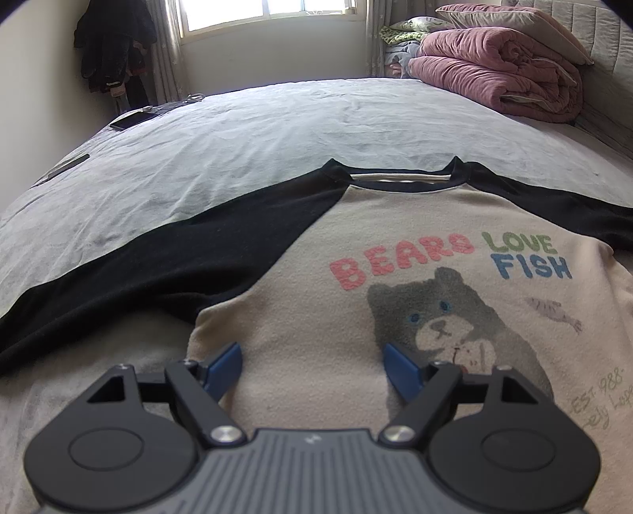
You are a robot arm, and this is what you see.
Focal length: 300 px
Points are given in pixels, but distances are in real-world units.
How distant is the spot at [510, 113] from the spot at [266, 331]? About 98.4cm apart.
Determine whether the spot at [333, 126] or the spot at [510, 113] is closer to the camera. It's the spot at [333, 126].
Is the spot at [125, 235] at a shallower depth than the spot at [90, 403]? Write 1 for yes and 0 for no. 0
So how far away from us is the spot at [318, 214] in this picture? 24.7cm.
